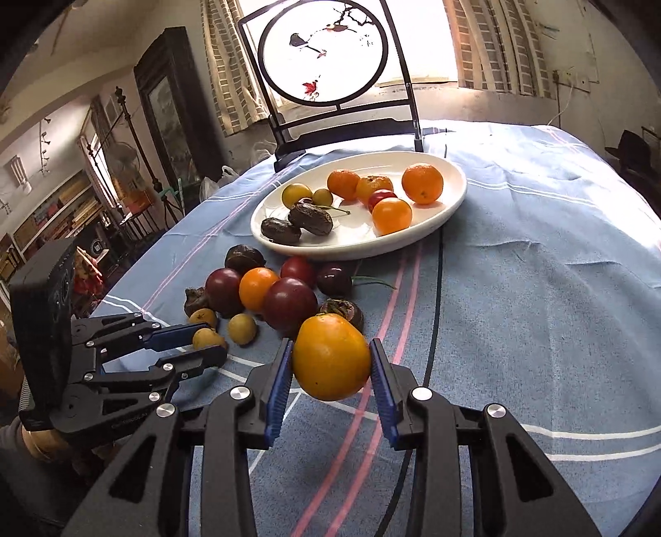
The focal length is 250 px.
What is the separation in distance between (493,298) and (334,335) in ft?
0.399

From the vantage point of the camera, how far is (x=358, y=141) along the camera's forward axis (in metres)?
0.586

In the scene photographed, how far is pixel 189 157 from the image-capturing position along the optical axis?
1401 mm

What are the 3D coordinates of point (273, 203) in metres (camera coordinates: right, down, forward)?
(-0.081, -0.106, 0.331)

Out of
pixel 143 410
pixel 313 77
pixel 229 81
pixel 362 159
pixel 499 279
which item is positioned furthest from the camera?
pixel 229 81

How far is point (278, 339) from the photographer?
184mm

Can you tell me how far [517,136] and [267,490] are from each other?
72.2 centimetres

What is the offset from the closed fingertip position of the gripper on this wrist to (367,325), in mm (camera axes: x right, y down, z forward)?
(23, -7, 40)

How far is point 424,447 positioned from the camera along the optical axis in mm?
53

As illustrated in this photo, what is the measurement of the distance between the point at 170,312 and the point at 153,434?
244 mm

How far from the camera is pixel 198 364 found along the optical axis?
15.3 centimetres

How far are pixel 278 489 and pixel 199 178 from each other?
71.78 inches

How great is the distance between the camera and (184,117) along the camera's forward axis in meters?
1.174

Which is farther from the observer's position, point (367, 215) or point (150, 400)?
point (367, 215)

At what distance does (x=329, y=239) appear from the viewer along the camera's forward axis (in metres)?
0.257

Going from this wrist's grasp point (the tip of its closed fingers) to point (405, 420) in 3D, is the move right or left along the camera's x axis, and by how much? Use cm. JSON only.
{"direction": "right", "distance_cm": 2.1}

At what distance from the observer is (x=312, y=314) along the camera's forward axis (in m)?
0.172

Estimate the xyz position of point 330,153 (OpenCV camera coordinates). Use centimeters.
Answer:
(-0.5, -30.4, 54.9)

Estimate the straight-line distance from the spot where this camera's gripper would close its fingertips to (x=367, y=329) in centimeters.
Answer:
4.3

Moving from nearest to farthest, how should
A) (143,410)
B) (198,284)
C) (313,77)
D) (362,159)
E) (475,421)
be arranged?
(475,421) → (143,410) → (198,284) → (362,159) → (313,77)

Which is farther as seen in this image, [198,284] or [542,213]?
[198,284]

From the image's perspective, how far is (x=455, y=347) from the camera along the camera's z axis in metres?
0.137

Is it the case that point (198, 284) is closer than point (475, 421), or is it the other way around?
point (475, 421)

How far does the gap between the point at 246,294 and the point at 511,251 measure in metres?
0.222

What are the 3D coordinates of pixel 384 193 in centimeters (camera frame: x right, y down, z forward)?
(5.2, -8.8, 24.2)

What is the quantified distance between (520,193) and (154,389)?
407 mm

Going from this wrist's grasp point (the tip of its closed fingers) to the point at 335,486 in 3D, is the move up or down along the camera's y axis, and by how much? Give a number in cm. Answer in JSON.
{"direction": "down", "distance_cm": 6.1}
